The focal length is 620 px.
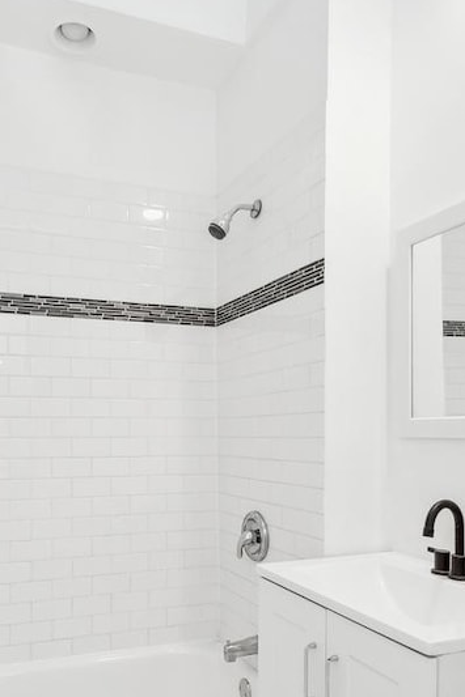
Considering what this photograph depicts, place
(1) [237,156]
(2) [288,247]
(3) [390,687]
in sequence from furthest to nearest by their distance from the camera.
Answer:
(1) [237,156], (2) [288,247], (3) [390,687]

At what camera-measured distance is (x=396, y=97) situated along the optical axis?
2159 millimetres

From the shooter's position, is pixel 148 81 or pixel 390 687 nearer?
pixel 390 687

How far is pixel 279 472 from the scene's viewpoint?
2.16 meters

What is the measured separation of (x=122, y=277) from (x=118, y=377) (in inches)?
16.0

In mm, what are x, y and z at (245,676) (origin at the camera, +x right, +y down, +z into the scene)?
(52, 1185, 2095)

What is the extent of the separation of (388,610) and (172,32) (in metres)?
2.10

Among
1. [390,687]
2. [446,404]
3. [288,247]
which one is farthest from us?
[288,247]

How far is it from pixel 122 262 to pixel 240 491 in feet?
3.42

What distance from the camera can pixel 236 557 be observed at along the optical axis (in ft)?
7.91

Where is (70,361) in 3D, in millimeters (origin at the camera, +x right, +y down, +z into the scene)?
(-644, 57, 2413)

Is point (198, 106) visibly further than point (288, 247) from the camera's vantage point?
Yes

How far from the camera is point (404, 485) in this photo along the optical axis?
1941mm

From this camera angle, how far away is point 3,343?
2305 millimetres

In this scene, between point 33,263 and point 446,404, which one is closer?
point 446,404

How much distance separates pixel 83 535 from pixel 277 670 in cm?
104

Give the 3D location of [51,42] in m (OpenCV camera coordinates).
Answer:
(-0.69, -1.12, 2.46)

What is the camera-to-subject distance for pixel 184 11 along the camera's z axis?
7.97ft

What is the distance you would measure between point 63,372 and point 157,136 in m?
1.06

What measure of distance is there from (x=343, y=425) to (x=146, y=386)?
0.91 m

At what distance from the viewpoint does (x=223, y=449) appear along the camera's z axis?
2.60 metres

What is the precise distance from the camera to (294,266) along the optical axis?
2183 mm

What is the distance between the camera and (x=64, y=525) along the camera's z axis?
2.32m
